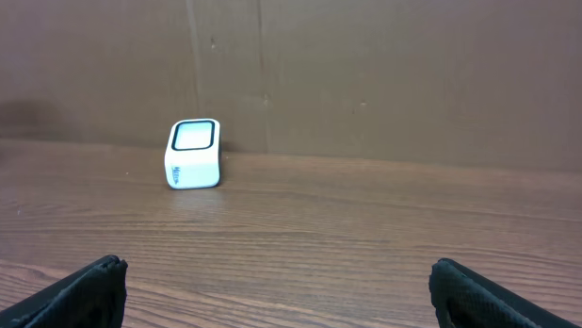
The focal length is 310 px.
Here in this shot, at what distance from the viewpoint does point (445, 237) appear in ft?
1.304

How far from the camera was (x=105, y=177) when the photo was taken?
1.868 feet

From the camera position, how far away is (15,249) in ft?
1.274

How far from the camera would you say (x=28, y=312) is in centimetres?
6.1

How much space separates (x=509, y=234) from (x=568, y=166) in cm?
27.5

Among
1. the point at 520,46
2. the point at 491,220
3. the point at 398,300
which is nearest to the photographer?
the point at 398,300

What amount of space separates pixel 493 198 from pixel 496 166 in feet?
0.428

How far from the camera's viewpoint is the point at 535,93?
1.685ft

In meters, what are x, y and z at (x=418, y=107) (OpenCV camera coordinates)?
(0.233, -0.103, 0.562)

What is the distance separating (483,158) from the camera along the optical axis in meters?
0.578

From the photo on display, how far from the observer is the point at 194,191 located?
0.515m

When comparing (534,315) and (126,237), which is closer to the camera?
(534,315)

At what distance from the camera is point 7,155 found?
2.236 ft

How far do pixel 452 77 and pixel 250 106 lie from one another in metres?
0.376

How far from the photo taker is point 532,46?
0.485 meters

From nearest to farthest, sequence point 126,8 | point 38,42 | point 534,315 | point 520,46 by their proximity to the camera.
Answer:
1. point 534,315
2. point 520,46
3. point 126,8
4. point 38,42

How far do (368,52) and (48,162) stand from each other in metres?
0.692

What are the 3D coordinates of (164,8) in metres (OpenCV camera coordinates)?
(-0.244, -0.300, 0.576)

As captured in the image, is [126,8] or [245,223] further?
[126,8]

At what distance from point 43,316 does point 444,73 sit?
1.950ft

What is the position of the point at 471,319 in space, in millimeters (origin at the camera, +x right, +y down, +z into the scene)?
(47, 41, 80)

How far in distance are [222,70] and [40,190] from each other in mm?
394
